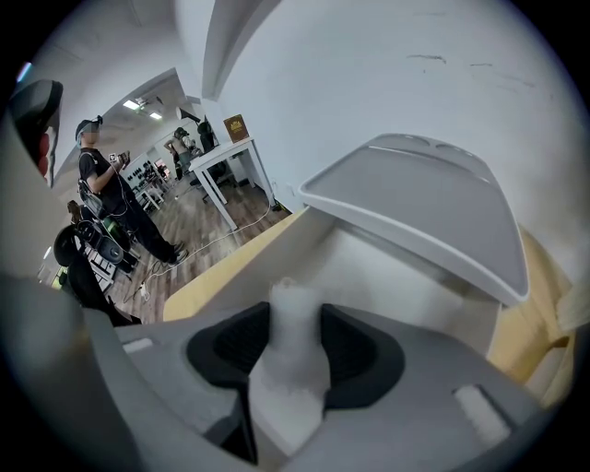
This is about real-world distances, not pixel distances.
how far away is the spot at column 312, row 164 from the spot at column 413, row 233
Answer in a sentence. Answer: The straight-line distance between the spot at column 413, row 233 and the spot at column 312, row 164 is 0.674 m.
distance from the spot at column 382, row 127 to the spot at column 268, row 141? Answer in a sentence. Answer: The distance of the spot at column 382, row 127 from the spot at column 268, row 141 is about 0.841 m.
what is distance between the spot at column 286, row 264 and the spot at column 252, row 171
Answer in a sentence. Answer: Going straight from the spot at column 286, row 264 to the spot at column 252, row 171 covers 1.866 m.
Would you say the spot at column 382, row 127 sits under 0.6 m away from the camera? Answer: Yep.
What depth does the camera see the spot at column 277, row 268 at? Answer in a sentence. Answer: The distance from the camera to the spot at column 277, row 268 comes out to 0.140 m.
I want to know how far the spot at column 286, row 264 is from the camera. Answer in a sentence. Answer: The camera is separated from the spot at column 286, row 264 by 0.146 m.
